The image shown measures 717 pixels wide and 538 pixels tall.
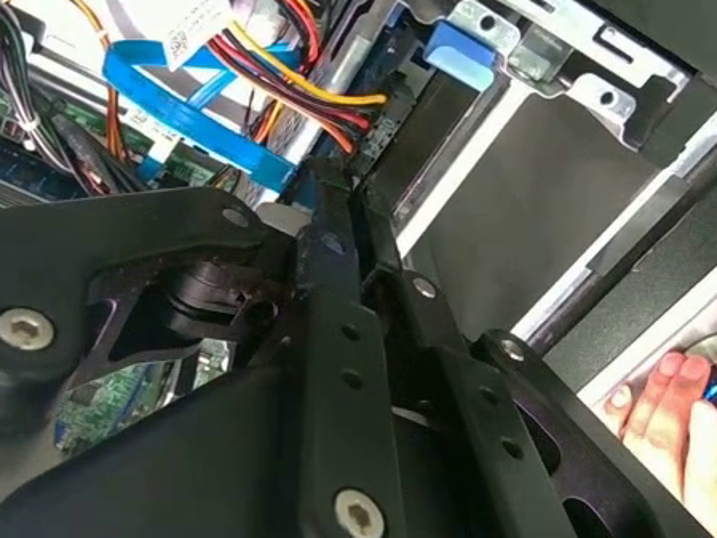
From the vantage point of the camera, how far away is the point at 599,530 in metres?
0.101

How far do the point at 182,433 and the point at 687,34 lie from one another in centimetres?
12.8

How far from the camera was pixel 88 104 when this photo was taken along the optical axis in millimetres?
301

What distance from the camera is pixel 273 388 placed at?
0.083m

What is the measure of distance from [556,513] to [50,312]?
6.4 centimetres

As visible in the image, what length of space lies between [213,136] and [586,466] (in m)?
0.112

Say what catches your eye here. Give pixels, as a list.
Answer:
- light-blue flat cable (174, 109)

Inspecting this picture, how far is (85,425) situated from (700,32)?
15.99 inches

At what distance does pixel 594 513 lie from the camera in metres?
0.102

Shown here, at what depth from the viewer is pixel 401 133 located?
0.537 feet

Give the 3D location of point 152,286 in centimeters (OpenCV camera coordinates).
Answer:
(-3.5, 0.3, 10.5)

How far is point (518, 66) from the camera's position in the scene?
0.515 ft

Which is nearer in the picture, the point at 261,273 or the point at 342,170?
the point at 261,273

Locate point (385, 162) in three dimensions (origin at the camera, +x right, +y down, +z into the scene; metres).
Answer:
(0.007, -0.028, 0.168)

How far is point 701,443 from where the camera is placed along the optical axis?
38.9 cm

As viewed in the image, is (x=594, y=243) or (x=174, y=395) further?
(x=174, y=395)

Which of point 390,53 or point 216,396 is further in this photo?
point 390,53

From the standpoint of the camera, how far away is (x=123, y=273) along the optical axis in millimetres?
86
